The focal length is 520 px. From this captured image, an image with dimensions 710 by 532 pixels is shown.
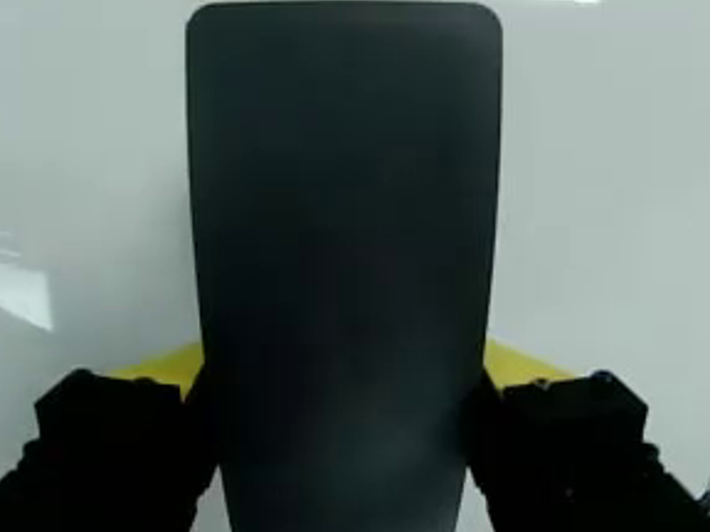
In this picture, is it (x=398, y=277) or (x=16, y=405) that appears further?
(x=16, y=405)

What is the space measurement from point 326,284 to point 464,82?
38mm

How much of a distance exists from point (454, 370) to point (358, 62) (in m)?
0.05

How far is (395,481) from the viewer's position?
9.7 cm

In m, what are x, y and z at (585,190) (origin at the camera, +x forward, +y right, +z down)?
(0.175, 0.084, -0.024)

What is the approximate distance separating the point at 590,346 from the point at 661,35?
124 mm

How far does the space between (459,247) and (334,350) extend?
0.087ft

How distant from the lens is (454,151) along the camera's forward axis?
76 millimetres

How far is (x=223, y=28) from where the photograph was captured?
0.07m

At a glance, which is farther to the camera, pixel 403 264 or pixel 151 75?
pixel 151 75

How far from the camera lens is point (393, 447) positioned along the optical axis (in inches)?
3.71

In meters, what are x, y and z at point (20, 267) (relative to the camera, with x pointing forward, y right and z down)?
(0.180, -0.134, 0.007)

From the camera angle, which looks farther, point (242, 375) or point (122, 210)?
point (122, 210)

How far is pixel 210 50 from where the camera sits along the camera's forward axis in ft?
0.23

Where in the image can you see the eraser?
(343, 274)

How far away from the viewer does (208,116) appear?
73mm

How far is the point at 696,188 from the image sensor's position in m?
0.18

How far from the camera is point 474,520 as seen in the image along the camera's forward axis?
21.2 centimetres
